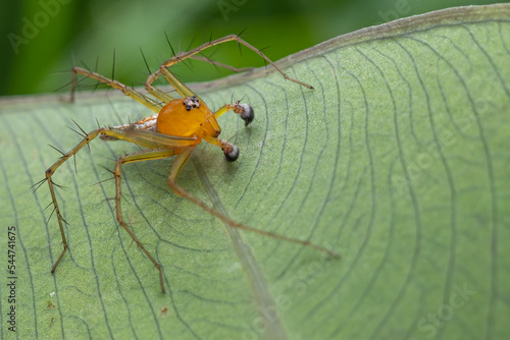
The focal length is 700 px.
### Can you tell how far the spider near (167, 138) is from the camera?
About 3.5 cm

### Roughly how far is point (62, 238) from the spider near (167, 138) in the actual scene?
About 0.7 cm

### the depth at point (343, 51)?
About 3.3 cm

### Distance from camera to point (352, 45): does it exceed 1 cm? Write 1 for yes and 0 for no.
1

